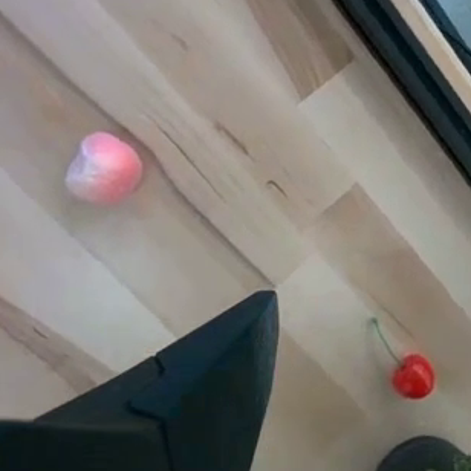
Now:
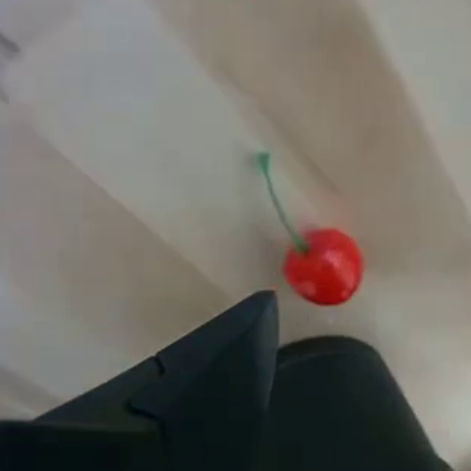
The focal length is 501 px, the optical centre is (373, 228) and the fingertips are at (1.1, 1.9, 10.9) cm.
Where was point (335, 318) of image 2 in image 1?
[422, 422]
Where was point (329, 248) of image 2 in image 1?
[415, 363]
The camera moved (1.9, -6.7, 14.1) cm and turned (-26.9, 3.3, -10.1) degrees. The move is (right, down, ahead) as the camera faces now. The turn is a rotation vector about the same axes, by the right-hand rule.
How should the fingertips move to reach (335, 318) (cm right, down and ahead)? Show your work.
Match in image 1: (422, 422)
Lens distortion: small
With the camera's turn undone = (422, 422) rotated by (26.9, -3.3, 10.1) degrees = (378, 181)
Shift in y = 181 − 318 = -137 px
Pixels from centre = 181 − 228 = -47 px
Depth = (focal length × move down − pixels from centre × move ahead) / shift = (501 × (-6.7) − (-47) × 14.1) / (-137) = (-3356.7 − (-662.7)) / (-137) = -2694 / (-137) = 19.7 cm
Right of the camera = (x − centre x) × depth / focal length = (335 − 373) × 19.7 / 501 = -1.5 cm
Down from the camera = (y − centre y) × depth / focal length = (318 − 228) × 19.7 / 501 = 3.5 cm
Offset = (right, down, depth) − fingertips = (-1.5, 3.5, 19.7) − (1.1, 1.9, 10.9) = (-2.6, 1.6, 8.8) cm
Between the fingers? no
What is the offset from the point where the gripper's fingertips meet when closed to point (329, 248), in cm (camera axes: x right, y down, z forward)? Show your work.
Match in image 1: (415, 363)
Lens distortion: small
With the camera's turn undone = (415, 363) rotated by (26.9, -3.3, 10.1) degrees = (382, 127)
Shift in y = 127 − 248 = -121 px
Pixels from centre = 127 − 228 = -101 px
Depth = (focal length × move down − pixels from centre × move ahead) / shift = (501 × (-6.7) − (-101) × 14.1) / (-121) = (-3356.7 − (-1424.1)) / (-121) = -1932.6 / (-121) = 16.0 cm
Right of the camera = (x − centre x) × depth / focal length = (329 − 373) × 16.0 / 501 = -1.4 cm
Down from the camera = (y − centre y) × depth / focal length = (248 − 228) × 16.0 / 501 = 0.6 cm
Offset = (right, down, depth) − fingertips = (-1.4, 0.6, 16.0) − (1.1, 1.9, 10.9) = (-2.5, -1.3, 5.1) cm
Between the fingers? no
